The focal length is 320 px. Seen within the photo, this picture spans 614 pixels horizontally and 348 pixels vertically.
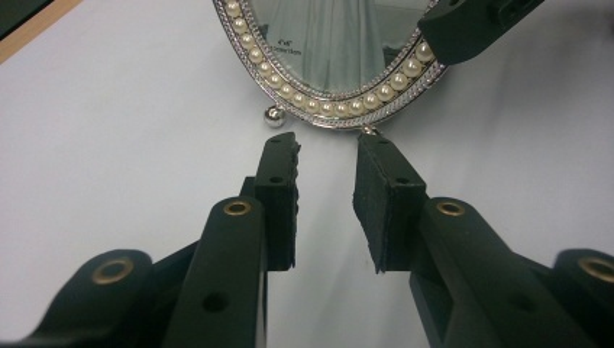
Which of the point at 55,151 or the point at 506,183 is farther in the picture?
the point at 55,151

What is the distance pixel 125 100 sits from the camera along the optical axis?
0.723ft

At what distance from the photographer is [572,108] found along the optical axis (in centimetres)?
15.6

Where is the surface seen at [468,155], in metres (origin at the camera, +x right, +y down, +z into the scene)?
(0.078, -0.009, 0.152)

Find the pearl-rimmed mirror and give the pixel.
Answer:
(333, 50)

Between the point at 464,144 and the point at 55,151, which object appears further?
the point at 55,151

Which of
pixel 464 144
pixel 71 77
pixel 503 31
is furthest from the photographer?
pixel 71 77

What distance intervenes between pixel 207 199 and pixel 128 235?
0.145 ft

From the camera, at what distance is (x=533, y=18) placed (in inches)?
7.66

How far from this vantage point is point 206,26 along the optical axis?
0.831 ft

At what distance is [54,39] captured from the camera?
28.5cm

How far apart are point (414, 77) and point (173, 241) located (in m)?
0.14

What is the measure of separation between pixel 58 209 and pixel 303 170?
0.465 ft

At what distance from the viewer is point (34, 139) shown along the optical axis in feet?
0.70

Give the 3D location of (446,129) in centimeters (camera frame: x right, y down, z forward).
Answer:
(7.2, -2.3, 16.2)

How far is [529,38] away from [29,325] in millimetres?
304

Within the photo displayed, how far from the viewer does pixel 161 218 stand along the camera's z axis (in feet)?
0.53

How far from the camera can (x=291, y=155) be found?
0.311 feet
